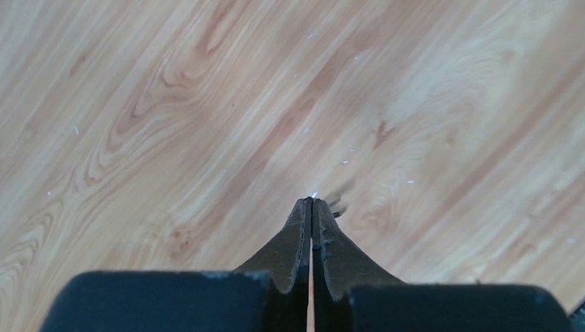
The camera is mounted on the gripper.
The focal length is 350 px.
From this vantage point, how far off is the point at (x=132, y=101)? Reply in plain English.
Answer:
The point at (x=132, y=101) sits about 31.0 cm away.
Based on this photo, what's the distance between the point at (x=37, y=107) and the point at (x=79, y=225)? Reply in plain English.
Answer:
Estimated: 11.2 cm.
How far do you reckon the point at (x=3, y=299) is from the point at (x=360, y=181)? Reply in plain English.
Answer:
I'd say 35.6 cm.
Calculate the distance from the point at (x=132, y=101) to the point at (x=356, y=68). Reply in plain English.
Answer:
Straight line: 19.3 cm.
